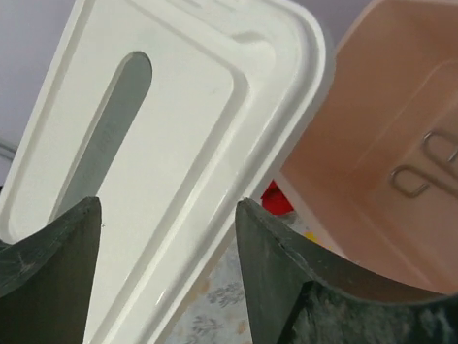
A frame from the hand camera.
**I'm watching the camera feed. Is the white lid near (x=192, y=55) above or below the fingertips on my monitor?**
Above.

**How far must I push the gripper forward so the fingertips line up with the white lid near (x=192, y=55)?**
Around 10.3 centimeters.

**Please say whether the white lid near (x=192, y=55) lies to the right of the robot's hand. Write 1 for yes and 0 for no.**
1

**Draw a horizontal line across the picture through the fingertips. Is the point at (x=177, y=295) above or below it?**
Below.

